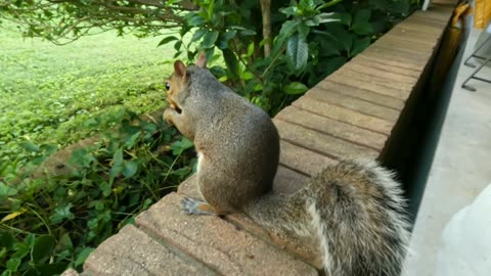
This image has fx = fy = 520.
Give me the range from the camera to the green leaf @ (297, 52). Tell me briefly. Approximately 101.8 cm.
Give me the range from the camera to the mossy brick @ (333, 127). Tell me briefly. Approximately 88.0 cm.
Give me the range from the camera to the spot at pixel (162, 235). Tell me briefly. Approximately 69.1 cm.
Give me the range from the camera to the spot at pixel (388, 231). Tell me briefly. Approximately 61.5 cm.
